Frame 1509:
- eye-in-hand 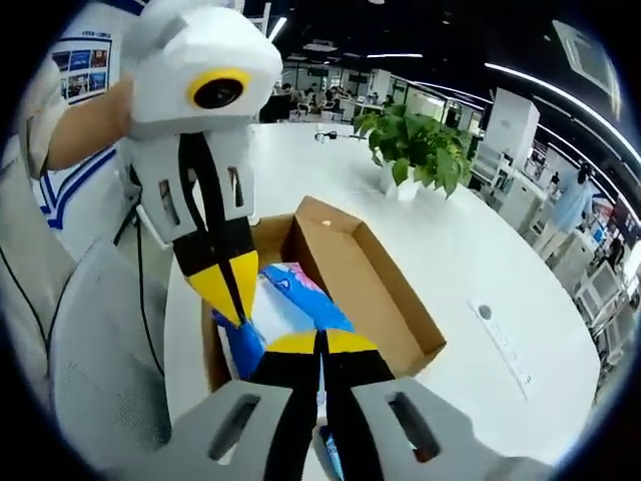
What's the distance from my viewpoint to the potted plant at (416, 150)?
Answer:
approximately 49.3 cm
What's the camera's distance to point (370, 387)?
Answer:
approximately 5.2 cm
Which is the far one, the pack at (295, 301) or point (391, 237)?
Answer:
point (391, 237)
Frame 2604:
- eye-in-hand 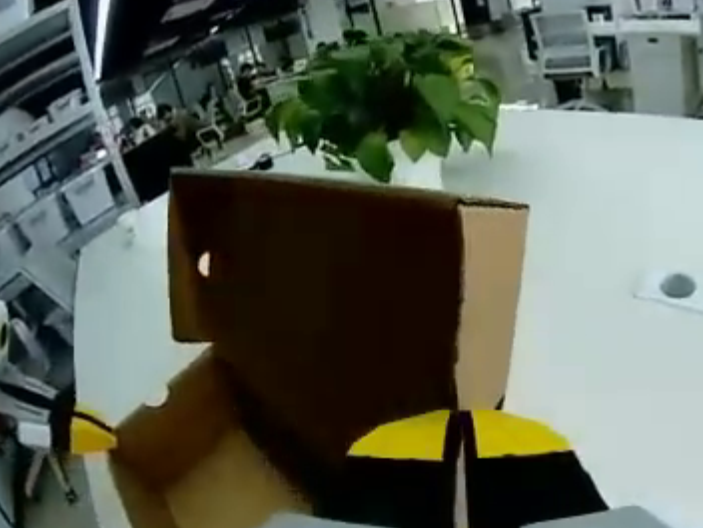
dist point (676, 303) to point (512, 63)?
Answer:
approximately 521.5 cm
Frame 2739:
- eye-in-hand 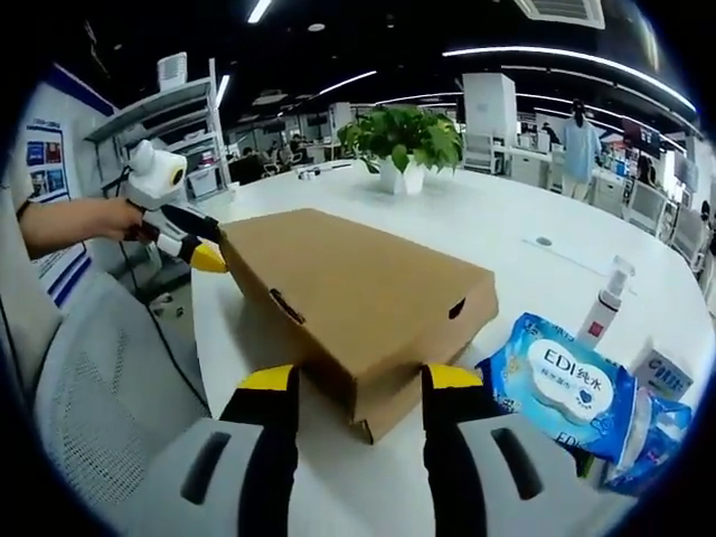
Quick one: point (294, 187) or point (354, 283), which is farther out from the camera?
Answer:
point (294, 187)
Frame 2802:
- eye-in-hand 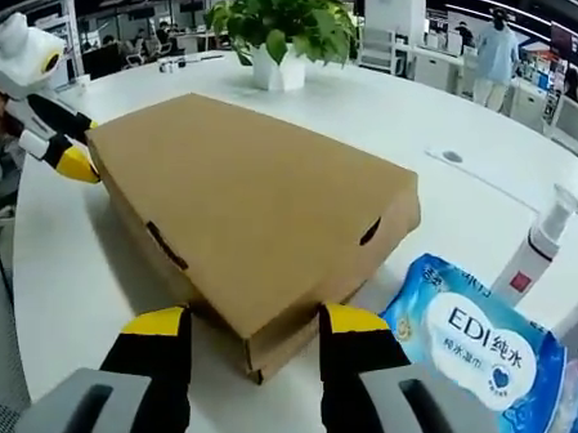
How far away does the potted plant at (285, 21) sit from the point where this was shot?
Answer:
approximately 48.2 cm
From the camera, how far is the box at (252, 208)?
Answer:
approximately 13.6 cm
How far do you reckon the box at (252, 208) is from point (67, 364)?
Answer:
approximately 18.9 cm
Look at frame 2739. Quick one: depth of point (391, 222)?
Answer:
approximately 52.5 cm
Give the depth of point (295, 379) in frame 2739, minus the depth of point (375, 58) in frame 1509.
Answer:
-429.9 cm
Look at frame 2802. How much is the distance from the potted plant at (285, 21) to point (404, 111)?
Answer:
approximately 33.8 cm
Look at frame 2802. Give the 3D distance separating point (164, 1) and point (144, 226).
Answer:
approximately 707.0 cm
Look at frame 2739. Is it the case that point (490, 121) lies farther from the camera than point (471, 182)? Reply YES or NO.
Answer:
YES
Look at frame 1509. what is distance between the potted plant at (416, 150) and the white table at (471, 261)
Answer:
approximately 33.1 cm
